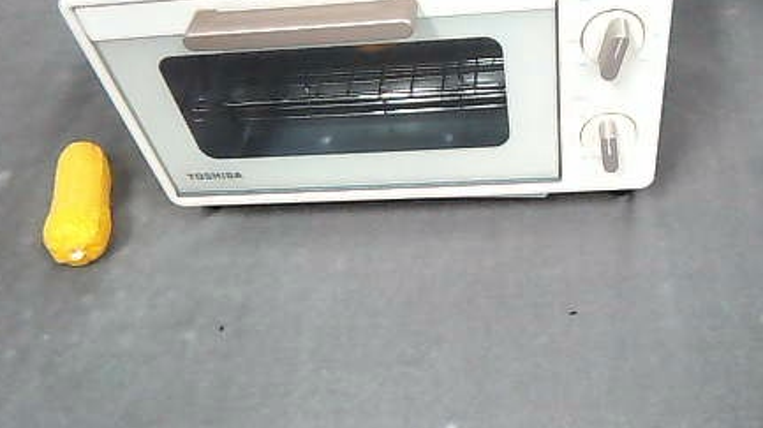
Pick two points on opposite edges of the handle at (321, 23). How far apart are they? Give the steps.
Actual size ≈ 13.4 cm
Endpoints: (185, 32), (417, 17)
Size in the image = √((417 − 185)² + (32 − 17)²) = 232 px
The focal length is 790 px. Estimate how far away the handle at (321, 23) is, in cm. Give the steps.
Depth = focal length × actual size / size in the image = 790 × 13.4 / 232 = 45.6 cm
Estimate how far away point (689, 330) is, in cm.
51.9
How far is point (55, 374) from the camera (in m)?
0.550
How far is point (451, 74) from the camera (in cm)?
49.8
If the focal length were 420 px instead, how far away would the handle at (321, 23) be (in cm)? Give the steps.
Depth = focal length × actual size / size in the image = 420 × 13.4 / 232 = 24.3 cm
